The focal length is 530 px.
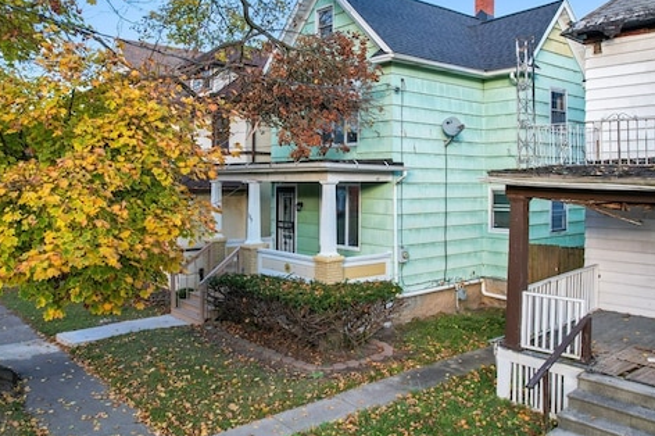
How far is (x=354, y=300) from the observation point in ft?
32.0

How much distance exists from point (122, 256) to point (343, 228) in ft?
27.3

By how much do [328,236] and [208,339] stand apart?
3245mm

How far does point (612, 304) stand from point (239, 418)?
6.84m

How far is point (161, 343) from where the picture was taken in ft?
35.0

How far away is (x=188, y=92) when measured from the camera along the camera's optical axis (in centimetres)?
925

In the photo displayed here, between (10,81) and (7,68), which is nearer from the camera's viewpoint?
(10,81)

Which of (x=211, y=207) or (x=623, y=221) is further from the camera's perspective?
(x=623, y=221)

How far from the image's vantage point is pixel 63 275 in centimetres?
556

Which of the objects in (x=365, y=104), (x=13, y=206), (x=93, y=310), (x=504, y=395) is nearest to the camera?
(x=13, y=206)

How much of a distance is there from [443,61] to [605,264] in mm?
5922

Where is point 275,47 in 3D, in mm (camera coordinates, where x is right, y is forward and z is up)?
(-1183, 11759, 3867)

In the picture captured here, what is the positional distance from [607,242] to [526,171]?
3.05 meters

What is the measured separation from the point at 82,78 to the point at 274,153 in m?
9.60

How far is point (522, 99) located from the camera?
498 inches

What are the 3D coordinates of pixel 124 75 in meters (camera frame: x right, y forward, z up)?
(-2.46, 6.29, 1.73)

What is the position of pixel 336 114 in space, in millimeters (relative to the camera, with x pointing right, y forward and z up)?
(200, 11562, 2301)

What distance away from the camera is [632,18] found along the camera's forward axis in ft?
27.3

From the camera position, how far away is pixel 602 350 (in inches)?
296

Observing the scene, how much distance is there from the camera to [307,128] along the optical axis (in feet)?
38.0

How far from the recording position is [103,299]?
569cm

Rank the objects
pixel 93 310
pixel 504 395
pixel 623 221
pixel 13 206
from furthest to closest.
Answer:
pixel 623 221 > pixel 504 395 > pixel 93 310 > pixel 13 206

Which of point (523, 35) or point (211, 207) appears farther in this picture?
point (523, 35)
